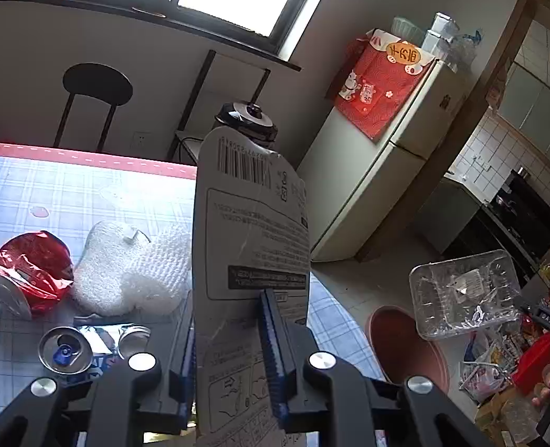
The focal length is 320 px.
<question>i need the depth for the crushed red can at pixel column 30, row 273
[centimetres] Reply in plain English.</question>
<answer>Roughly 27.2 cm from the viewpoint.</answer>
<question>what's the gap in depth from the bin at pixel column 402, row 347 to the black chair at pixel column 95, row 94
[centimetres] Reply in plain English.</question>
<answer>Around 14.2 cm deeper.</answer>
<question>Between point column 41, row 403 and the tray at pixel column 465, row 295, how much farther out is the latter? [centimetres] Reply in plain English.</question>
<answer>About 35.0 cm further away.</answer>
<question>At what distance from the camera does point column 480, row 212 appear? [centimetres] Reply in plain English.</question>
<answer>I'd estimate 282.6 cm.</answer>
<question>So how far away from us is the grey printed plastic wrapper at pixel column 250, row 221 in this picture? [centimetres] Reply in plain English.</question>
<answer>Looks like 12.0 cm.</answer>
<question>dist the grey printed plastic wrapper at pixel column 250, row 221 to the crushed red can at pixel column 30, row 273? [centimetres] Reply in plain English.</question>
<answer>30.0 cm</answer>
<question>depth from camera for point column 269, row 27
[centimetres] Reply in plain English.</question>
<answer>Roughly 155.7 cm from the viewpoint.</answer>
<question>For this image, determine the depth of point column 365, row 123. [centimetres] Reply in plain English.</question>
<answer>Close to 161.5 cm.</answer>
